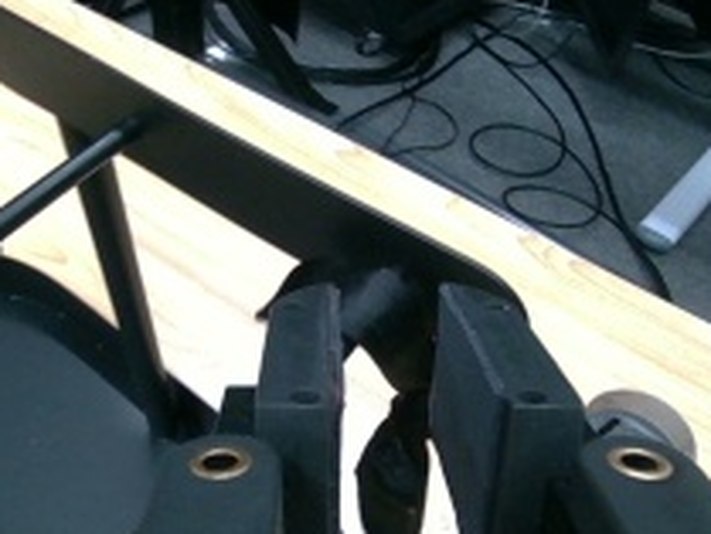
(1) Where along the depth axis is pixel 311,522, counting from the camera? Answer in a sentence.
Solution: From the viewpoint of this photo, pixel 311,522 is 76 millimeters away.
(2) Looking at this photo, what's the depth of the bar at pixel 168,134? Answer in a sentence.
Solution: From the viewpoint of this photo, the bar at pixel 168,134 is 153 millimeters away.
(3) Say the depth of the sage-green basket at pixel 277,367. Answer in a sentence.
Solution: I don't see any sage-green basket in this image.
